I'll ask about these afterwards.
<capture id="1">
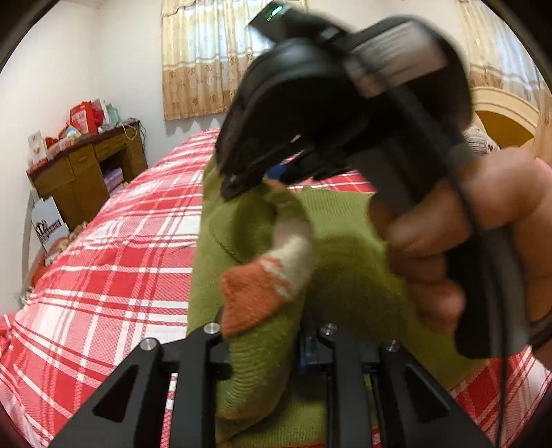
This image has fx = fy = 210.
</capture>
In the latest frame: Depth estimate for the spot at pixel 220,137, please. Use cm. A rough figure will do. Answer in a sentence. The spot at pixel 220,137 sits about 9 cm away.
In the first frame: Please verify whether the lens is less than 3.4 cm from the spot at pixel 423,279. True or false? false
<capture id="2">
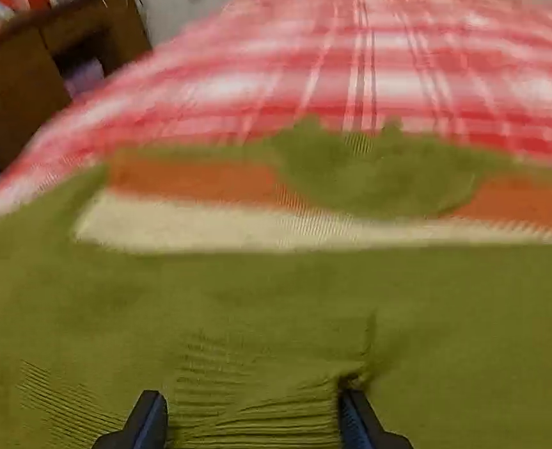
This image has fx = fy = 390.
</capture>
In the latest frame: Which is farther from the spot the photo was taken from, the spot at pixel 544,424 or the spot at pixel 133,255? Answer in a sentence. That would be the spot at pixel 133,255.
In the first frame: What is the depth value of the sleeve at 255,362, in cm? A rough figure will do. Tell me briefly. 7 cm or so.
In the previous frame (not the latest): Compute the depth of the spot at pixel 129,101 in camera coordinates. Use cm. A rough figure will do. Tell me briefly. 154 cm.
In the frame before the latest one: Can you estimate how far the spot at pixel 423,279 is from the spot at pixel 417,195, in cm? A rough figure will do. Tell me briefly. Best guess: 3 cm.
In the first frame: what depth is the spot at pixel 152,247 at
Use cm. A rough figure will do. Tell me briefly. 23 cm, roughly.
